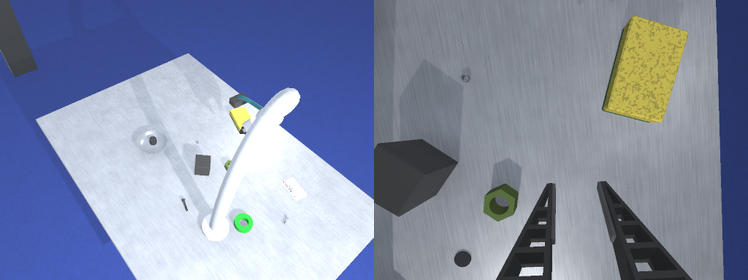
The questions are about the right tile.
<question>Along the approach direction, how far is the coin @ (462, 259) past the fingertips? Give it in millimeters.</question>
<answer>17 millimeters</answer>
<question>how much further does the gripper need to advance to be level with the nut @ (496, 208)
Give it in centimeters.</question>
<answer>5.0 centimeters</answer>
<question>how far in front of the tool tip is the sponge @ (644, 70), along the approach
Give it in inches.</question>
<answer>4.9 inches</answer>
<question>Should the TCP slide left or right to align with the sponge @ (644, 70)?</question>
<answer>Right</answer>
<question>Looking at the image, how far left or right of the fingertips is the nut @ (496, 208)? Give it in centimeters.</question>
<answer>Left by 9.7 centimeters</answer>
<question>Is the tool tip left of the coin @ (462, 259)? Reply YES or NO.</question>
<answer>NO</answer>
